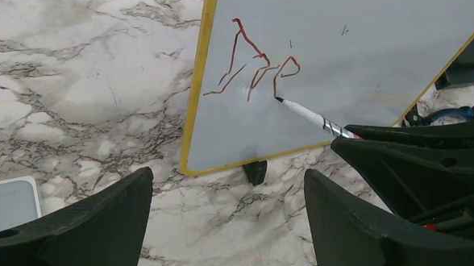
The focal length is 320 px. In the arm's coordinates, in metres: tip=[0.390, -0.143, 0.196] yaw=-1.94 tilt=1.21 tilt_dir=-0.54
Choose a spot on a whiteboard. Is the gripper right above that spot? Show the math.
Whiteboard: at (346, 35)
Spot straight below the gripper: (159, 205)
Offset right in the image ~ 0.100 m
Offset up in the image ~ 0.117 m
Image right, in the arm's axes = (cos(yaw), sin(yaw)) = (cos(-1.94), sin(-1.94)) = (-0.361, -0.933)
Image up, in the arm's axes = (-sin(yaw), cos(yaw)) = (0.933, -0.361)
Move = offset right * image right + offset up * image up = 0.100 * (-0.361, -0.933) + 0.117 * (0.933, -0.361) = (0.073, -0.136) m
New position = tip + move = (0.390, -0.143) + (0.073, -0.136) = (0.463, -0.279) m
Length of the move = sqrt(0.073**2 + (-0.136)**2) = 0.154 m
Lined up (within 0.02 m)? 0.154 >= 0.02, so no
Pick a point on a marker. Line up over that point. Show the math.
Marker: at (318, 120)
Spot straight below the gripper: (159, 205)
Offset right in the image ~ 0.097 m
Offset up in the image ~ 0.060 m
Image right, in the arm's axes = (cos(yaw), sin(yaw)) = (cos(-1.94), sin(-1.94)) = (-0.361, -0.933)
Image up, in the arm's axes = (-sin(yaw), cos(yaw)) = (0.933, -0.361)
Move = offset right * image right + offset up * image up = 0.097 * (-0.361, -0.933) + 0.060 * (0.933, -0.361) = (0.021, -0.112) m
New position = tip + move = (0.390, -0.143) + (0.021, -0.112) = (0.411, -0.255) m
Length of the move = sqrt(0.021**2 + (-0.112)**2) = 0.114 m
Lined up before moving (within 0.02 m)? 0.114 >= 0.02, so no
